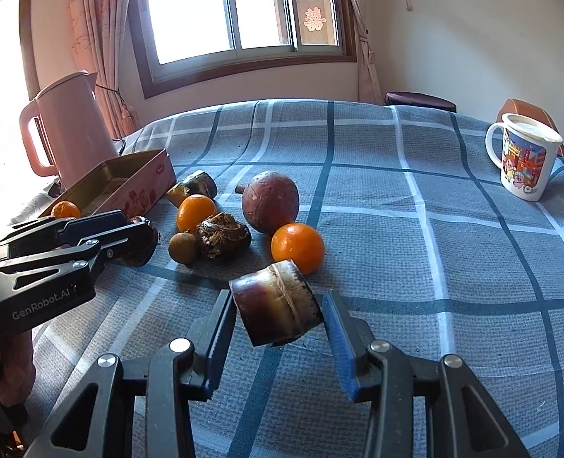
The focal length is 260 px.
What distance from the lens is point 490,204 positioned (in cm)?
22.2

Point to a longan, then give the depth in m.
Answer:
(183, 248), 0.191 m

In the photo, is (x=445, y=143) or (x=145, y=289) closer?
(x=145, y=289)

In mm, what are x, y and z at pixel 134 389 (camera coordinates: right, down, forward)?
(-46, 50, 58)

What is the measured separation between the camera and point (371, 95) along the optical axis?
2021 millimetres

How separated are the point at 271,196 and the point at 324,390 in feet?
0.45

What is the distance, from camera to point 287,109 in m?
0.40

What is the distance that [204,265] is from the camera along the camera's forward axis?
0.20 metres

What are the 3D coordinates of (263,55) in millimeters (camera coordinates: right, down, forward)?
(-114, -1138, 1383)

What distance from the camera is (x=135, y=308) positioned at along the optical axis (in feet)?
0.54

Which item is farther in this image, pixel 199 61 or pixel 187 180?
pixel 199 61

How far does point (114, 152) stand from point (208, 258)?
1.275 ft

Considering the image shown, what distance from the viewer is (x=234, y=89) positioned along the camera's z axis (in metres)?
1.29

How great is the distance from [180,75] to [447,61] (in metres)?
2.16

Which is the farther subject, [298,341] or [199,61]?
[199,61]

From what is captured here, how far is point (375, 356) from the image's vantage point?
0.07 meters

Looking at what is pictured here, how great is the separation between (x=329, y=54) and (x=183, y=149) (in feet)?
6.12

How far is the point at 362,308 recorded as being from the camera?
0.500ft
